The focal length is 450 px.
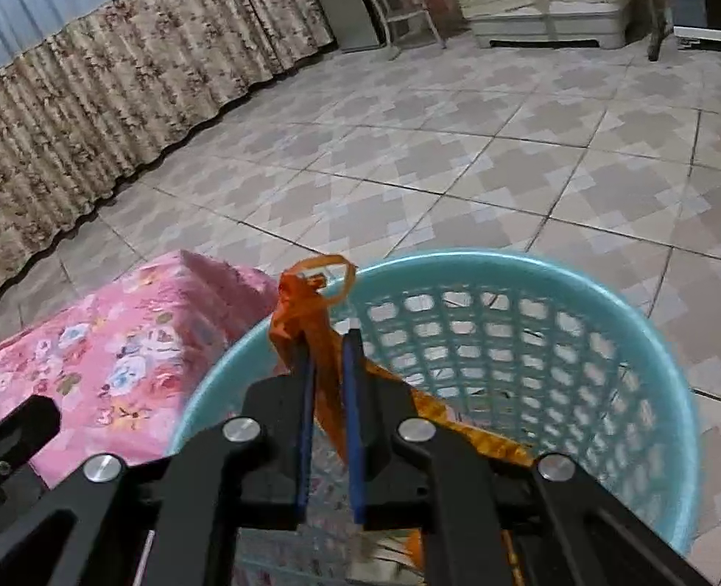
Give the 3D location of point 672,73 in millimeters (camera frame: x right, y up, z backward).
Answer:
(1092, 686, -1144)

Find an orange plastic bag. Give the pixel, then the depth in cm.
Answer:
(306, 312), 11.4 cm

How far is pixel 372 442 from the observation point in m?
0.08

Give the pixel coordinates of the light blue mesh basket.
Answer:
(656,375)

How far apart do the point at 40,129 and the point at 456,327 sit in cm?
235.3

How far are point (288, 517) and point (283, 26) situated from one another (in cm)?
292.9

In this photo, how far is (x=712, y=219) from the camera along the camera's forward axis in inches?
29.24

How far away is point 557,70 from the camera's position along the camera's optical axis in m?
1.43

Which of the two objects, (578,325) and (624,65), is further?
(624,65)

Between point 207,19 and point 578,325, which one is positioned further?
point 207,19

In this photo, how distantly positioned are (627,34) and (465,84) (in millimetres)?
768

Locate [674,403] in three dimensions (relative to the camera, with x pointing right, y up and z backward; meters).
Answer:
(0.126, -0.049, -0.147)

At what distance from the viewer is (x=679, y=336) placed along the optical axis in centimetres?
63.6

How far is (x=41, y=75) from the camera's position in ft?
5.38

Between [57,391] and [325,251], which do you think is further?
[325,251]

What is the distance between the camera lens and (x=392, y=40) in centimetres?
229.0

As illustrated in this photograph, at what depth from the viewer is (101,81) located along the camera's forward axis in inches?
74.59

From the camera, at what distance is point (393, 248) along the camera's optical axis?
3.544 ft

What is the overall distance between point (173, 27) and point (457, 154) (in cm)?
185.9
